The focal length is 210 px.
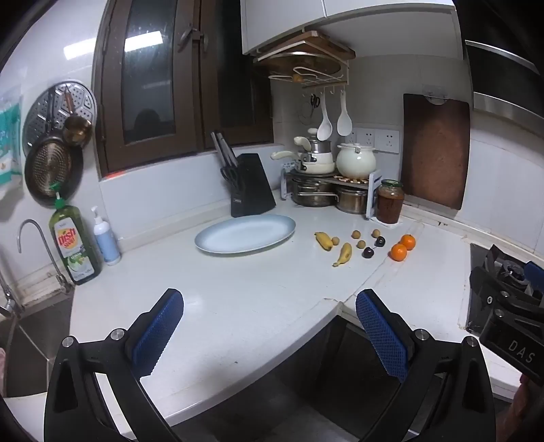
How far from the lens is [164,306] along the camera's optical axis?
0.282ft

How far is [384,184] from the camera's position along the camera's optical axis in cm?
63.5

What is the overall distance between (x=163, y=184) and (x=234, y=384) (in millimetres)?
624

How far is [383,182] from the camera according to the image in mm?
637

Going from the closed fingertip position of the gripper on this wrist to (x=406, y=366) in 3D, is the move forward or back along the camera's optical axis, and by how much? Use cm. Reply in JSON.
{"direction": "back", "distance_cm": 7.7}

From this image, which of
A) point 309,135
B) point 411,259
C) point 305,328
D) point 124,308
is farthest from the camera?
point 309,135

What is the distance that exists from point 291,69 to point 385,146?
18.35 inches

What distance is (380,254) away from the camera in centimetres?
50.0

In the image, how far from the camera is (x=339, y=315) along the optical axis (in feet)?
1.257

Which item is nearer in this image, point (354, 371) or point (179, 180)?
point (354, 371)

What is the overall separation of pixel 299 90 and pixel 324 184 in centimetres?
46.9

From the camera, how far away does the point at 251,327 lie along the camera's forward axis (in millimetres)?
331

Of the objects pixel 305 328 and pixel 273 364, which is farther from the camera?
pixel 305 328

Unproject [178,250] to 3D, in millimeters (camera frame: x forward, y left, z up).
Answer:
(585, 273, -58)

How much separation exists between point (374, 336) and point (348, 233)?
22.92 inches

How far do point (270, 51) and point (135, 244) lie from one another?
0.834 metres

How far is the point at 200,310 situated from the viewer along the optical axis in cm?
36.7

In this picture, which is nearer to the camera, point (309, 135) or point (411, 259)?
point (411, 259)

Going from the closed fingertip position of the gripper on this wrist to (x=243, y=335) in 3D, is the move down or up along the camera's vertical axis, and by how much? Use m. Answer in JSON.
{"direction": "down", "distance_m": 0.139}

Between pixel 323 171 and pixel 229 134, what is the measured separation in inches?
16.31

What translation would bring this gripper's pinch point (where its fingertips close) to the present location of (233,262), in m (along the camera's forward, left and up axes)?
(0.385, 0.089, -0.046)

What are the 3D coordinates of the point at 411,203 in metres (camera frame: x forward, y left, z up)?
(0.695, -0.574, 0.111)

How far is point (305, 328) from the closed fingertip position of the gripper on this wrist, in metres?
0.240

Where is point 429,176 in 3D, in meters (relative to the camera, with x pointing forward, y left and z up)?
(0.577, -0.582, 0.197)

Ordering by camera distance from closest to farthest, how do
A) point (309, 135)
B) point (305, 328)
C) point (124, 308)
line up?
point (305, 328)
point (124, 308)
point (309, 135)

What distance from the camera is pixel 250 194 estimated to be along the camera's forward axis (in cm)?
74.0

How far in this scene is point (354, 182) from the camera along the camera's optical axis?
0.690 meters
